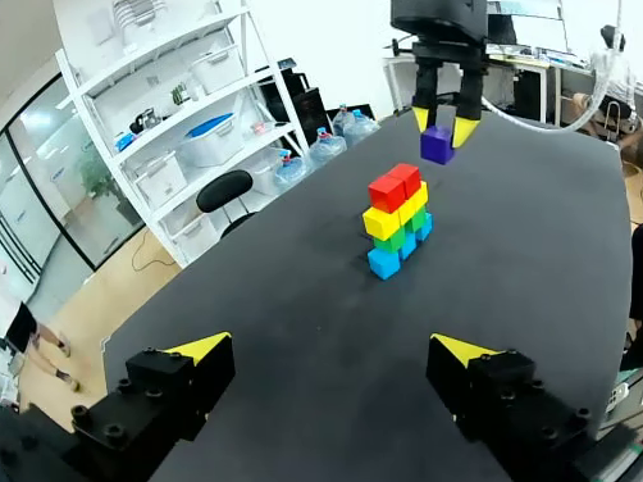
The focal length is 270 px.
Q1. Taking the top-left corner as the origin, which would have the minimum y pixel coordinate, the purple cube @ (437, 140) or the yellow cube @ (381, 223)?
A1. the purple cube

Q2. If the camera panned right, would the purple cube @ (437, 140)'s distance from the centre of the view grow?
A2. no

